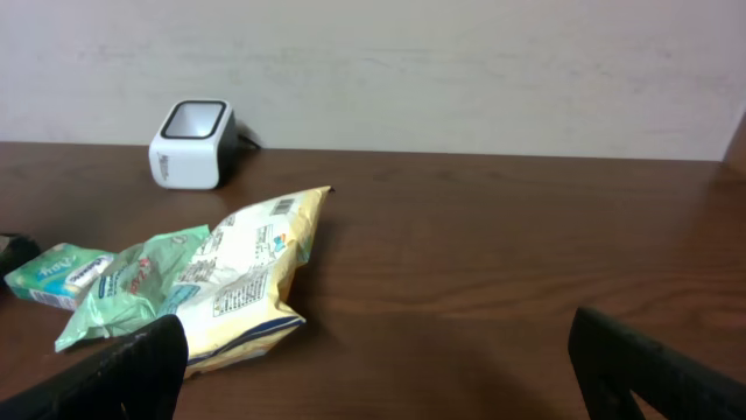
Operator: How far to the left or right of where the gripper is pointing is the green pouch at pixel column 120, row 305?
A. left by 183 millimeters
B. right by 183 millimeters
Robot: A
Operator: What about the small teal pack at pixel column 53, row 280, within 100 millimeters of the jaw tips?
A. Yes
B. No
Robot: B
Operator: Find the depth of the green pouch at pixel column 120, row 305.
A. 275 millimeters
B. 57 millimeters
C. 96 millimeters
D. 163 millimeters
Robot: A
